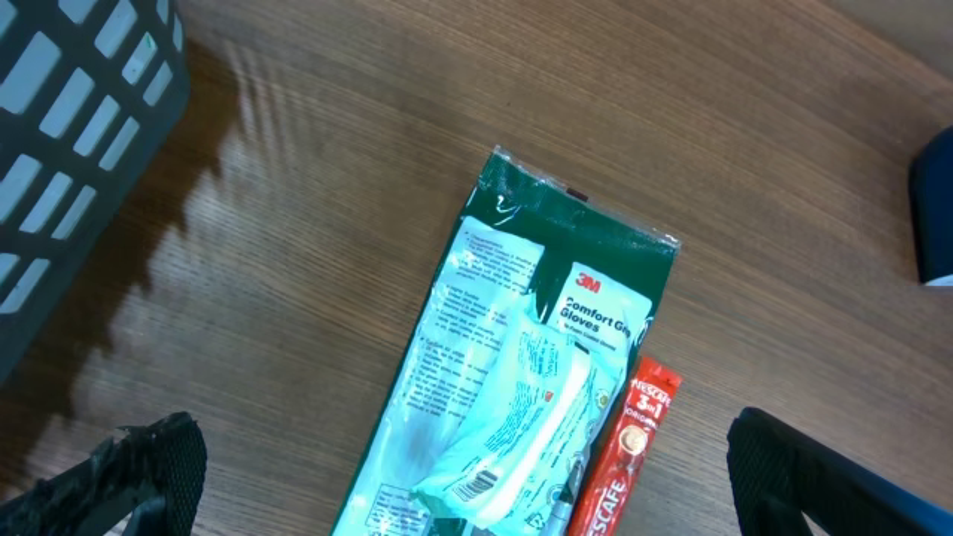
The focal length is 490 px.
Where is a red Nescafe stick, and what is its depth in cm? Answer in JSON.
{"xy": [652, 386], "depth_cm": 30.3}
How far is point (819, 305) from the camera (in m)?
0.348
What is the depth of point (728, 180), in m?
0.346
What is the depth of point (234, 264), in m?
0.273
